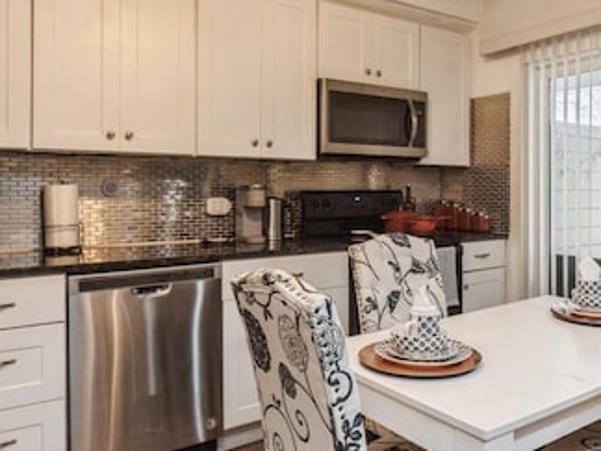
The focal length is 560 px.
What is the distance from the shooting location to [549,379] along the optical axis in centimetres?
132

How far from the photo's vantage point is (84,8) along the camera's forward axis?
8.08 feet

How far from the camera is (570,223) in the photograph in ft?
9.86

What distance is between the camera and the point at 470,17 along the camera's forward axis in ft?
11.3

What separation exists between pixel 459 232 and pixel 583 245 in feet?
2.61

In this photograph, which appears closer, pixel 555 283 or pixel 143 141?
pixel 143 141

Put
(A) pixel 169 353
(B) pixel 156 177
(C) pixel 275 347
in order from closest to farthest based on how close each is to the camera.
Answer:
(C) pixel 275 347
(A) pixel 169 353
(B) pixel 156 177

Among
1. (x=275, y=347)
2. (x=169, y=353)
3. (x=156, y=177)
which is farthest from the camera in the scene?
(x=156, y=177)

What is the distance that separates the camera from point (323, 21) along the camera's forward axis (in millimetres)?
3042

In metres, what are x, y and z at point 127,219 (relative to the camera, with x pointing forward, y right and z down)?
(2.89, -0.84, -0.04)

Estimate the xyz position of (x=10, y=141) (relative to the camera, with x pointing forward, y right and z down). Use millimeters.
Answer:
(2379, -1149, -343)

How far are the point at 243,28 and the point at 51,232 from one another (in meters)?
1.32

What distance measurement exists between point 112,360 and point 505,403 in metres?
1.65

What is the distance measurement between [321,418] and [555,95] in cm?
266

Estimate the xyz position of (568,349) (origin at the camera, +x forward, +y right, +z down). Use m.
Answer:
(1.54, 0.77, 0.36)

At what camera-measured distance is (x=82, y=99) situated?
249 centimetres

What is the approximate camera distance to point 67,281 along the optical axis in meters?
2.25

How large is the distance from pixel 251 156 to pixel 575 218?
182cm

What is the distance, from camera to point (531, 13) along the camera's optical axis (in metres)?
3.11

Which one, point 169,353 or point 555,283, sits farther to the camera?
point 555,283

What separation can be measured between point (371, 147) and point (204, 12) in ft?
3.80

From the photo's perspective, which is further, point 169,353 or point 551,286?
point 551,286

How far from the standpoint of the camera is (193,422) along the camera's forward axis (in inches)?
99.8
